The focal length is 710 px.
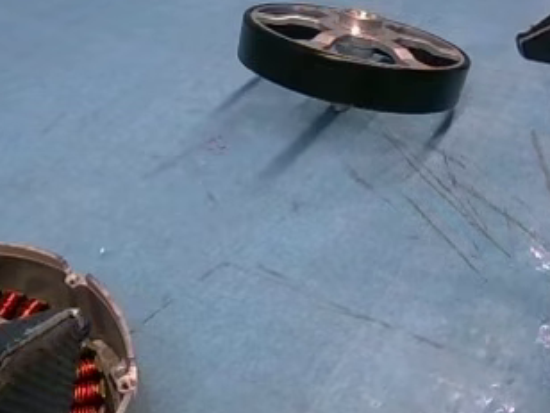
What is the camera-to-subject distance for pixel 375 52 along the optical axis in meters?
0.251

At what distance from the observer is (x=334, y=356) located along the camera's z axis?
18.3cm

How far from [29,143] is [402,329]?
0.554ft

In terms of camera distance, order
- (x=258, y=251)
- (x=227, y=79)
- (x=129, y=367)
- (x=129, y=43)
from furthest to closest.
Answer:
(x=129, y=43) > (x=227, y=79) > (x=258, y=251) > (x=129, y=367)

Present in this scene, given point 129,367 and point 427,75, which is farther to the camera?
point 427,75

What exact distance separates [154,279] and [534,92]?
0.567 feet

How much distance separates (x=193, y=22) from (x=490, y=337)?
0.241 meters

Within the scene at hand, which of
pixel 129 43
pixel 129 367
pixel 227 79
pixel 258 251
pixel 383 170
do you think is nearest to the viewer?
pixel 129 367

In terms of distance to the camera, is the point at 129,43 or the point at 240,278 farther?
the point at 129,43

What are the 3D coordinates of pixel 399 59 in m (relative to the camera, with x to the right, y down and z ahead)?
(0.042, -0.050, 0.247)

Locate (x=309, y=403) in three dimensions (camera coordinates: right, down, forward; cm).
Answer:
(0.9, 4.9, 17.1)

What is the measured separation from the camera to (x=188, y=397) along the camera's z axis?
0.572ft

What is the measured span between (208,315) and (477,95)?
0.153m

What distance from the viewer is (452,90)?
9.90 inches

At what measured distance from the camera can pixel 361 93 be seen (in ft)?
0.774

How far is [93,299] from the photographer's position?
0.507 feet

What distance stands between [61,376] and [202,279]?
0.373 feet

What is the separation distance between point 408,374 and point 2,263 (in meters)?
0.103

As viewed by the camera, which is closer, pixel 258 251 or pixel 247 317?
pixel 247 317

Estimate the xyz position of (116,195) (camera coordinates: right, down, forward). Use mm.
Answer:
(-55, -4, 246)

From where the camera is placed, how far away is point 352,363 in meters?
0.180

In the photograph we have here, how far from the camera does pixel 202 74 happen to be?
12.44 inches

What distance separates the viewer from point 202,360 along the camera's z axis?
0.184 meters
